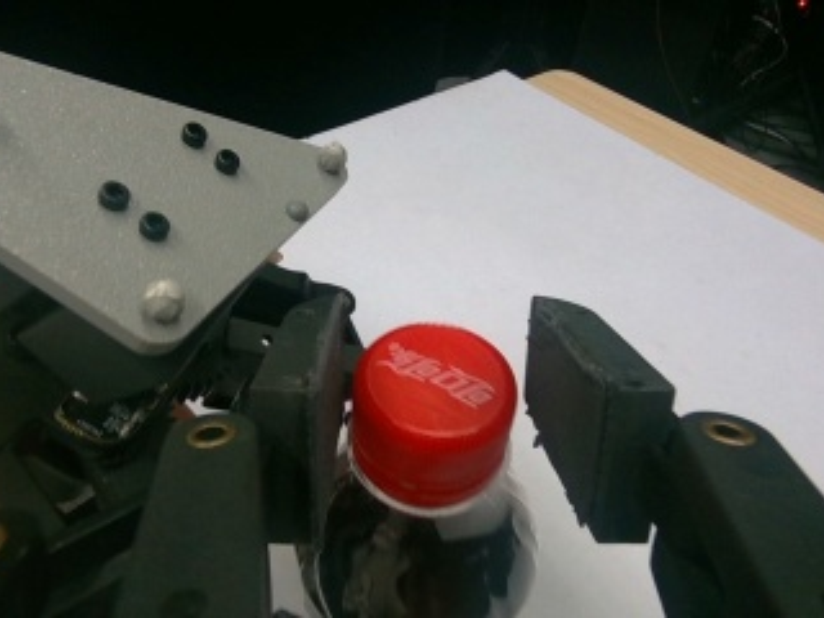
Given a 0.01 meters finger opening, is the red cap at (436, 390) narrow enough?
No.
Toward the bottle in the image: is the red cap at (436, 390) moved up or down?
down
